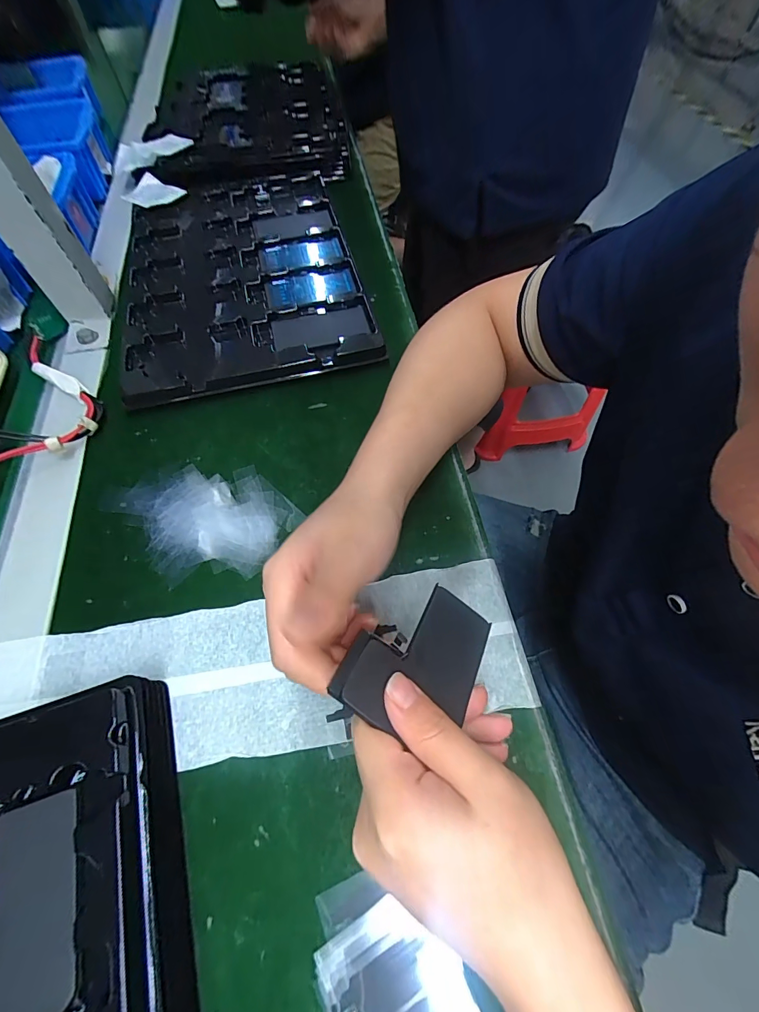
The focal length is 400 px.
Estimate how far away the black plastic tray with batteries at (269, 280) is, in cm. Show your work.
Endpoints: (121, 339), (384, 339)
Actual size: about 27.3 cm
Size in the image = 384 - 121 = 263 px
Distance = focal length * actual size / size in the image = 400 * 27.3 / 263 = 41.5 cm
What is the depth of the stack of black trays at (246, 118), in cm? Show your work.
Endpoints: (143, 136), (347, 123)
Actual size: about 26.9 cm
Size in the image = sqrt((347 - 143)^2 + (136 - 123)^2) = 204 px
Distance = focal length * actual size / size in the image = 400 * 26.9 / 204 = 52.7 cm
